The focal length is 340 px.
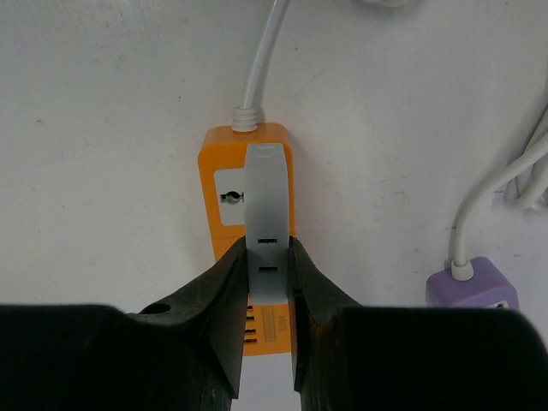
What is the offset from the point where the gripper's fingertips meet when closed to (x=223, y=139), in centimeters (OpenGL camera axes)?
(-2.4, 5.1, -2.4)

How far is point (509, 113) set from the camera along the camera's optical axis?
0.642 ft

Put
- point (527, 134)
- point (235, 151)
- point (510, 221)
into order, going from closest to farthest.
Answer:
1. point (235, 151)
2. point (527, 134)
3. point (510, 221)

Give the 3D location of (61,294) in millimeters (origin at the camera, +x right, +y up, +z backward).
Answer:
(-162, -67, -246)

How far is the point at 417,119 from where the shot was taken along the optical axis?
0.641 ft

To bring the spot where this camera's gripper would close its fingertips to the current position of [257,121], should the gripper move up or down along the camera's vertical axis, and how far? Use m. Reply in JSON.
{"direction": "up", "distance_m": 0.066}

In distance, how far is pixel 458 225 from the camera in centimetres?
22.6

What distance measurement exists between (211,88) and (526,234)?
0.775 ft

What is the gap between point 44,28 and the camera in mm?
166

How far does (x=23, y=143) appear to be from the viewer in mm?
192

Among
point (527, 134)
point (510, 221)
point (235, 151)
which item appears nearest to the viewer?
point (235, 151)

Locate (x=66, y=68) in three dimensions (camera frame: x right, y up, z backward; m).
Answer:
(-0.113, 0.071, -0.175)

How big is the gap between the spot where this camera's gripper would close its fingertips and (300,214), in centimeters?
7.6

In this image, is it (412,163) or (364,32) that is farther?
(412,163)

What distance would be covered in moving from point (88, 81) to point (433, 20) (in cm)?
18.4

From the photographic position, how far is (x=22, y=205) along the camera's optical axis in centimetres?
21.1

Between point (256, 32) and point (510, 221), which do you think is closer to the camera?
point (256, 32)

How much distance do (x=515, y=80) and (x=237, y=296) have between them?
19.9 centimetres

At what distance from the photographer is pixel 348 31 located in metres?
0.172

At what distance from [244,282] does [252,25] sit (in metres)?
0.135

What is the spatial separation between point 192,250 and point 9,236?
0.120 meters

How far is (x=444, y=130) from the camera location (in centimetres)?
19.9

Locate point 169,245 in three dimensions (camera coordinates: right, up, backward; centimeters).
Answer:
(-7.6, -2.8, -22.9)

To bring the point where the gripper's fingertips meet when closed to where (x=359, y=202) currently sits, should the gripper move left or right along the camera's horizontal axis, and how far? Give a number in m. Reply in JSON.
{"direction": "right", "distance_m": 0.056}

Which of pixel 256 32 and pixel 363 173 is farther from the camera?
pixel 363 173

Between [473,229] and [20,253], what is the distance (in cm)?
31.4

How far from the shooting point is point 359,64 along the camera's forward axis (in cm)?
18.0
